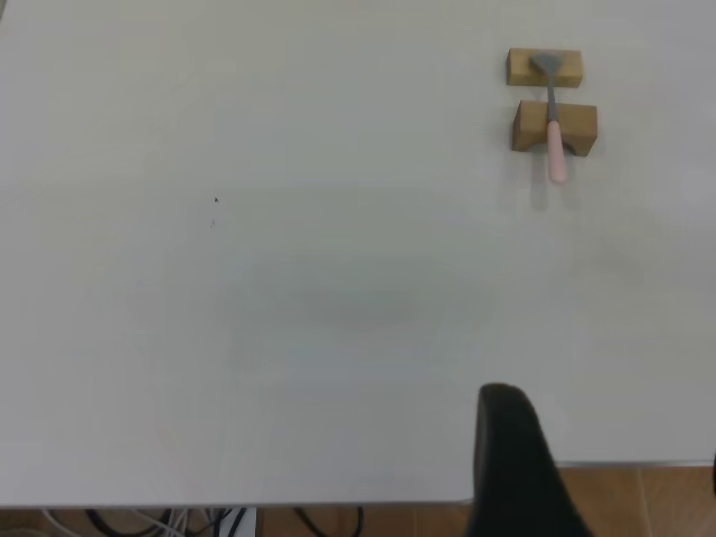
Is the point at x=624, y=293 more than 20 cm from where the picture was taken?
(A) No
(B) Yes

B

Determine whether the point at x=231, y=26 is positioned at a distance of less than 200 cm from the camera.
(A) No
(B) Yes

B

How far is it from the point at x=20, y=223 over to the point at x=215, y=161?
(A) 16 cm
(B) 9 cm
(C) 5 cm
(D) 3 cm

A

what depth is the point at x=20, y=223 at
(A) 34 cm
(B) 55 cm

B

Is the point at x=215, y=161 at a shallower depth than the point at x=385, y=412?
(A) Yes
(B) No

B

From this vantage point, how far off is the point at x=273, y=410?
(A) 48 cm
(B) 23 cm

A

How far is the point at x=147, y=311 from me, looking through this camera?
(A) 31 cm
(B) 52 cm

B

